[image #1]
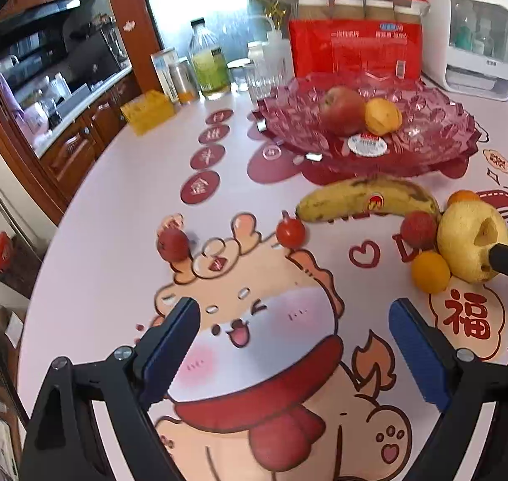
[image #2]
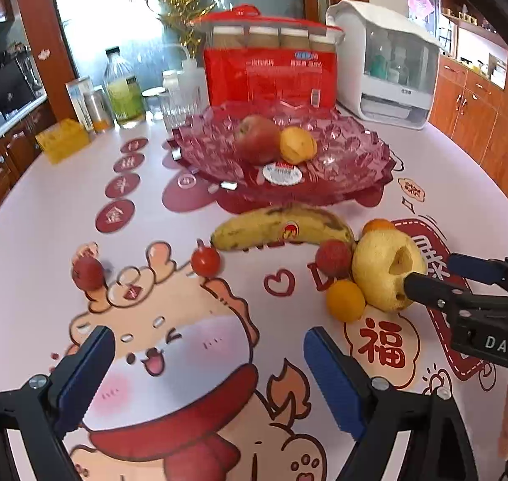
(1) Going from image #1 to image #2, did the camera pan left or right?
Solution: right
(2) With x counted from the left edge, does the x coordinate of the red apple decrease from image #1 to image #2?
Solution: yes
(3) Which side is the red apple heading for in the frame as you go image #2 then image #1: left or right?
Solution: right
